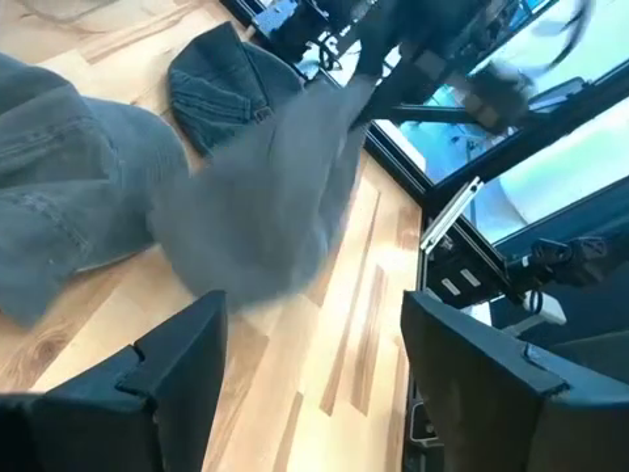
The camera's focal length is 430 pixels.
Input: In a left-to-right mirrored copy of this picture, which half holds the grey hat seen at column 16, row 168: left or right?
Output: right
Input: If this photo were printed across a two-page spread, which page would the grey hat be on, right or left?
Output: left
